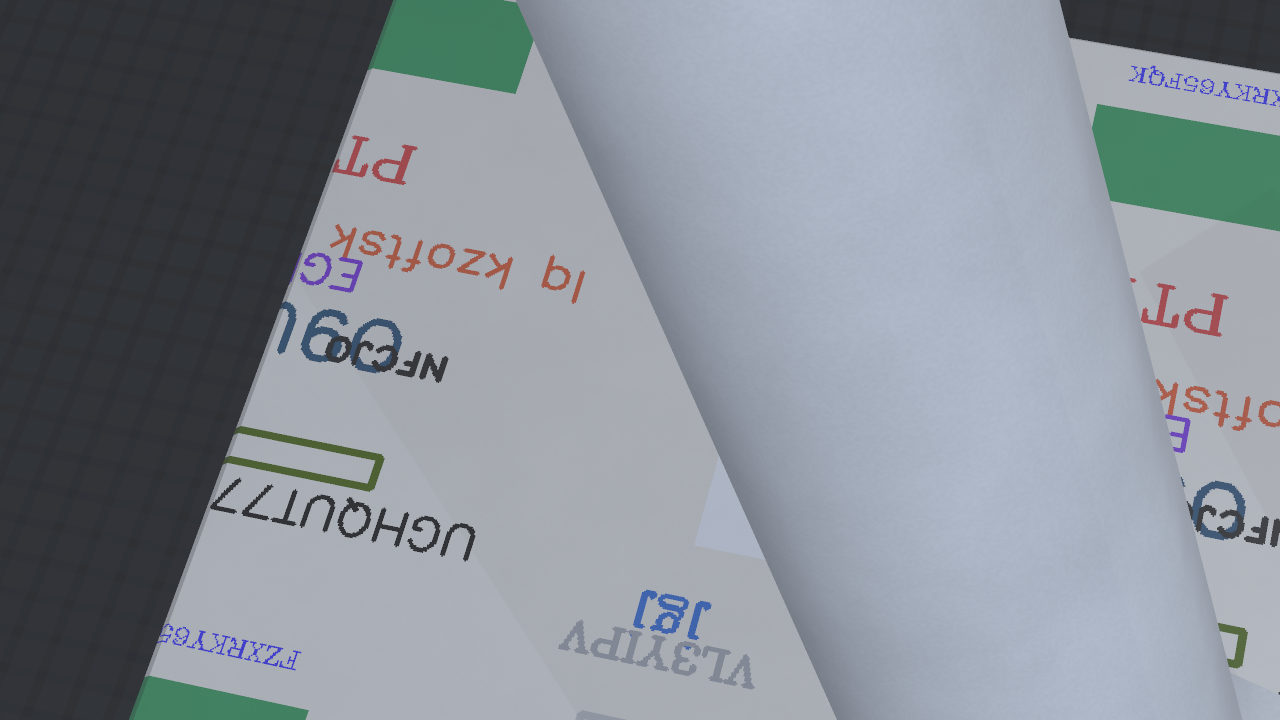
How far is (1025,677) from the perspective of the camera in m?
0.506

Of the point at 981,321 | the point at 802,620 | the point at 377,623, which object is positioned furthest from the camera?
the point at 377,623

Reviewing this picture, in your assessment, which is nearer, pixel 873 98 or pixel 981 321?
pixel 873 98

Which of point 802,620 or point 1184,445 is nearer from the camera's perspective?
point 802,620

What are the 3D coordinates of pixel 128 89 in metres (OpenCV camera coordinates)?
(-0.349, -0.184, 2.096)

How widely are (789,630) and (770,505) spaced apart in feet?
1.451

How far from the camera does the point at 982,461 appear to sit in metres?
0.461

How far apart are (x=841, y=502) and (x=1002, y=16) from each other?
92 mm

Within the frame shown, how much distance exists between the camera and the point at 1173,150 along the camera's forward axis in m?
1.006

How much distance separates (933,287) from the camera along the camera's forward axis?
43.1 cm

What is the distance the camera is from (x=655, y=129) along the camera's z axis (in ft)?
1.340

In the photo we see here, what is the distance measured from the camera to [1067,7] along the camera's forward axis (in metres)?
2.096

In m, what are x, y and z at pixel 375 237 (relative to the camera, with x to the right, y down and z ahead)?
(-0.086, -0.040, 1.003)

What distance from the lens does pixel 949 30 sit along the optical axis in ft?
1.315

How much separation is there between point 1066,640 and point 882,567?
40 mm

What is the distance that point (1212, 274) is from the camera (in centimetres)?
98.1

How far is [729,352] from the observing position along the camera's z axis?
1.467 feet

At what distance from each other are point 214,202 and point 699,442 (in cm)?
113.6

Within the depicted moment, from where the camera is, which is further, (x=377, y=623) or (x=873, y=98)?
(x=377, y=623)

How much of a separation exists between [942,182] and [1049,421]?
60 millimetres

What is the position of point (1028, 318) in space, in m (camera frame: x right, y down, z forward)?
(0.056, -0.006, 0.446)

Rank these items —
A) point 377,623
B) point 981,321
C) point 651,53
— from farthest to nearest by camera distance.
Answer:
point 377,623
point 981,321
point 651,53

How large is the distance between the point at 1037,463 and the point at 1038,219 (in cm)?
4.8
